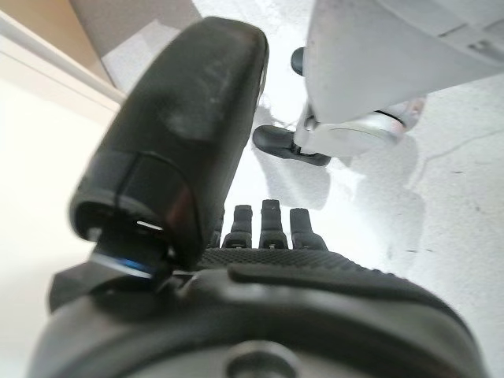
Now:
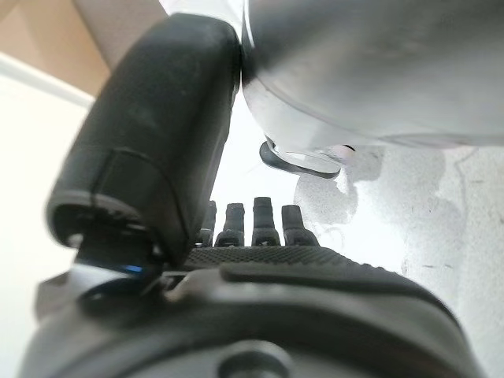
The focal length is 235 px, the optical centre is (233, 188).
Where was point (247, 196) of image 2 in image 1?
[239, 183]
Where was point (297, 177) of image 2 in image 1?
[289, 164]
